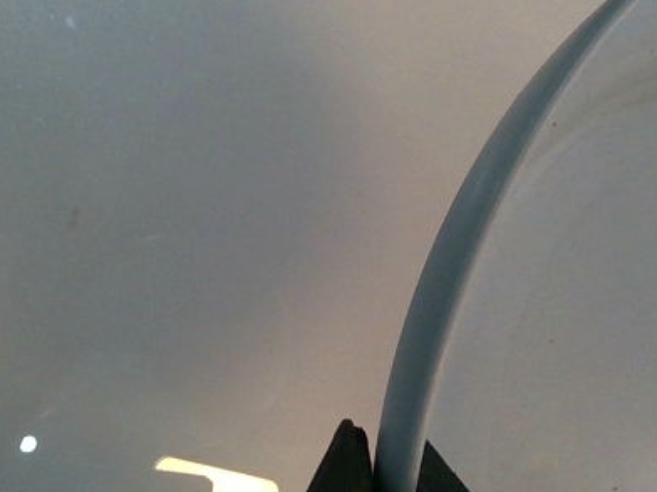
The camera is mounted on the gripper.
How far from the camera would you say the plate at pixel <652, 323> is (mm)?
It's about 147 millimeters away.
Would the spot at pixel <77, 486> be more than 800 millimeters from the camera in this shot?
nope
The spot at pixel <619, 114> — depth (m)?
The depth is 0.135 meters.
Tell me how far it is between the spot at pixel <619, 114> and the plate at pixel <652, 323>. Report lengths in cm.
Best guess: 4.7 centimeters.
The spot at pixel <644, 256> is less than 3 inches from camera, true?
nope
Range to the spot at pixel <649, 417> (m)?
0.150 meters from the camera.
